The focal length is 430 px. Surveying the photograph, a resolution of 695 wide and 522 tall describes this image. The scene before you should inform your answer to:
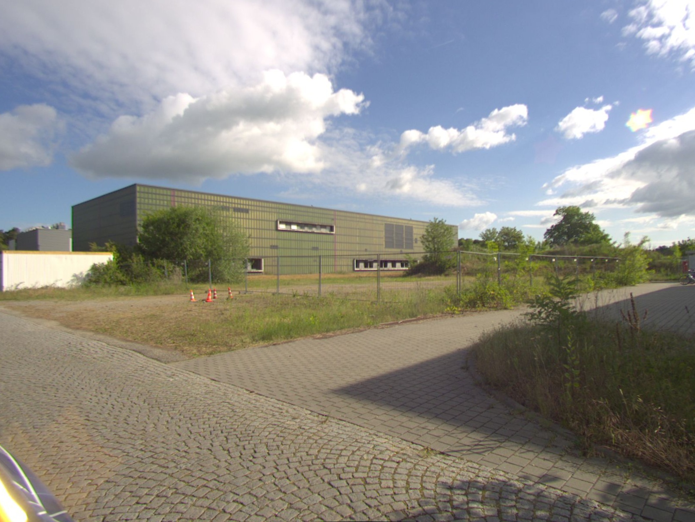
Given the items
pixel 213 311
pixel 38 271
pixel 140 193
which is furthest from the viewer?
pixel 140 193

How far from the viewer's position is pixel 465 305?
13.9m

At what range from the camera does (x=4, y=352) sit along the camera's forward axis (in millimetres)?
8346

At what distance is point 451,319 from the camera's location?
38.2 feet

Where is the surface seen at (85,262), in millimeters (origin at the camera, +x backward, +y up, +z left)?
(-30623, -131, 17954)

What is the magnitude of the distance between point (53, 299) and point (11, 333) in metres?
14.7

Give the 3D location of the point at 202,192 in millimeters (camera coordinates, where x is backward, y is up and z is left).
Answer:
(-51913, 7799, 17016)

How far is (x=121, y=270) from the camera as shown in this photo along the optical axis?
31.8 meters

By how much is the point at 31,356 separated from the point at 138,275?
2611cm

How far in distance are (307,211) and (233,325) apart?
5287cm

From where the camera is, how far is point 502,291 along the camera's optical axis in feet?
49.5

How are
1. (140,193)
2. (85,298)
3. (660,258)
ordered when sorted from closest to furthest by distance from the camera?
(85,298), (140,193), (660,258)

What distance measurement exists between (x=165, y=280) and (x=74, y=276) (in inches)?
221

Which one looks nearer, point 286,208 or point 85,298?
point 85,298

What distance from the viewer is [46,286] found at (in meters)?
28.8

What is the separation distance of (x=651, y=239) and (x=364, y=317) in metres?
28.0

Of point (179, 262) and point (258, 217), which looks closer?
point (179, 262)

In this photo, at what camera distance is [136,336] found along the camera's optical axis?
10.3m

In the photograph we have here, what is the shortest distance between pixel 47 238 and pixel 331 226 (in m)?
50.6

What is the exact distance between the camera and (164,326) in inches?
464

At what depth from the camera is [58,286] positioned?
29.5 m

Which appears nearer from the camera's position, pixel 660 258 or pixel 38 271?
pixel 38 271

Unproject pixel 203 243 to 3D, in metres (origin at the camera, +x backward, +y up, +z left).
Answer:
(-35.43, 1.37, 11.58)
